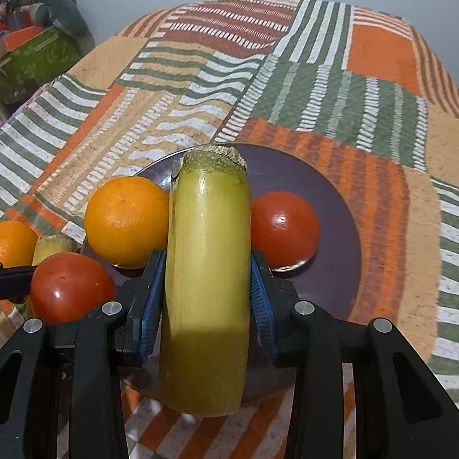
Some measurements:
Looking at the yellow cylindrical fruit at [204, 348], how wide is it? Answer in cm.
Approximately 3.2 centimeters
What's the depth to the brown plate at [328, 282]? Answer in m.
Approximately 0.137 meters
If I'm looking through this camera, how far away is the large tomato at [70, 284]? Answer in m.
Approximately 0.106 meters
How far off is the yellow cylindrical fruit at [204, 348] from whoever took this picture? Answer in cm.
Approximately 8.1 centimeters
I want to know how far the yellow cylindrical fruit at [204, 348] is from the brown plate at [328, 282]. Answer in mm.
Approximately 91 millimeters
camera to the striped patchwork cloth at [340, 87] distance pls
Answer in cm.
Approximately 26.2 centimeters
